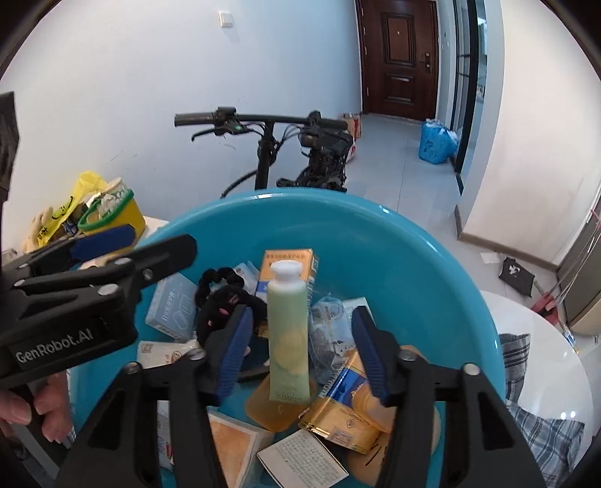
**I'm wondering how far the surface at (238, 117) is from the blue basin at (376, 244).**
480 millimetres

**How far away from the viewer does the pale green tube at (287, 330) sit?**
145 millimetres

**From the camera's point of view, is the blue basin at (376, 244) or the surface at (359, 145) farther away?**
the surface at (359, 145)

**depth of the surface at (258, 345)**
208 millimetres

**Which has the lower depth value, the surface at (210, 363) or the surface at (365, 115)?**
the surface at (210, 363)

